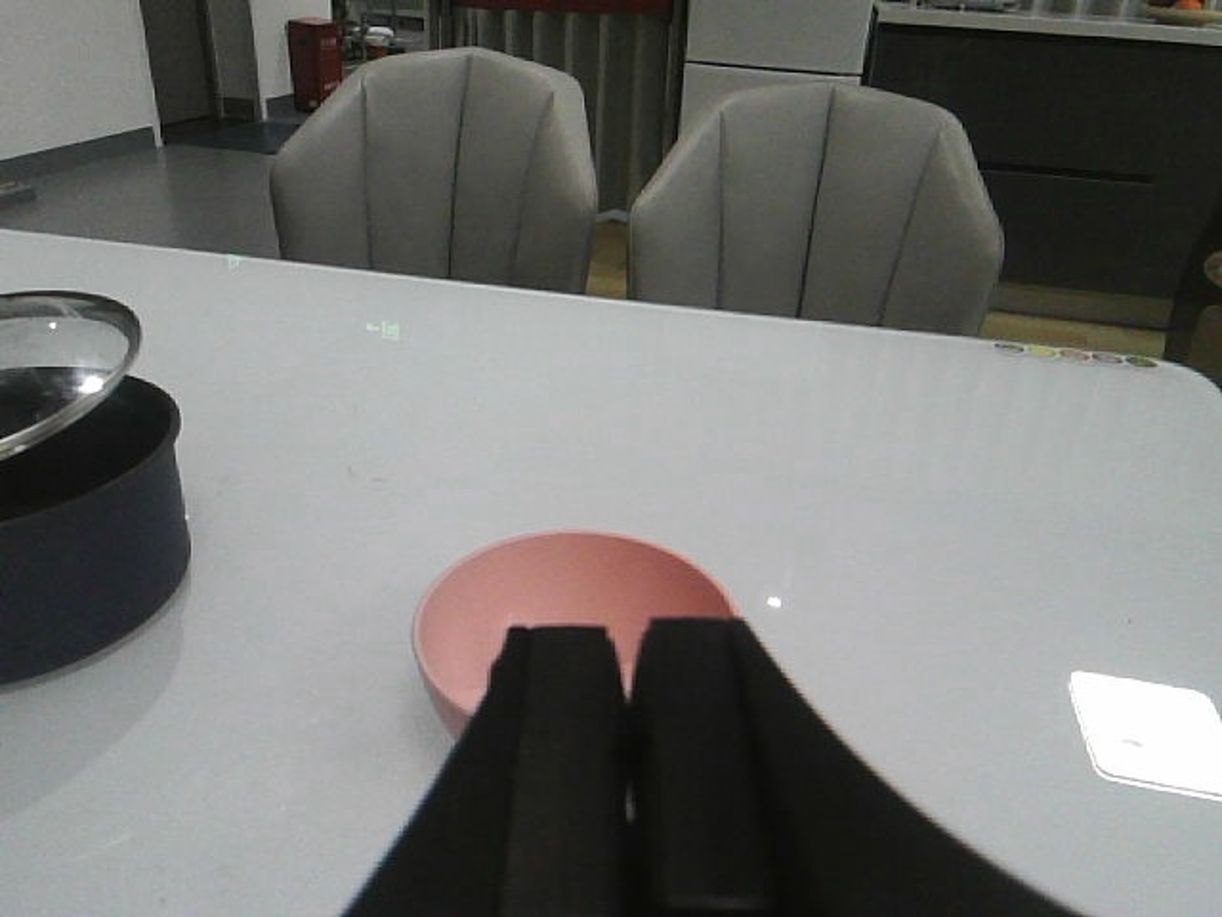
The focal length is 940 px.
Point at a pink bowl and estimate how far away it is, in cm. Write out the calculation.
Position in the image: (548, 577)
Edges: (417, 654), (709, 576)
Apparent size = sqrt((709 - 417)^2 + (654 - 576)^2) = 302 px
Real size: about 13.3 cm
Depth = focal length * real size / apparent size = 940 * 13.3 / 302 = 41.4 cm
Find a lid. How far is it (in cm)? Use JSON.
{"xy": [69, 344], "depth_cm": 51.0}
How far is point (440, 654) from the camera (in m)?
0.41
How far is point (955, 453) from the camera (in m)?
0.68
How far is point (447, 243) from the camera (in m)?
1.46
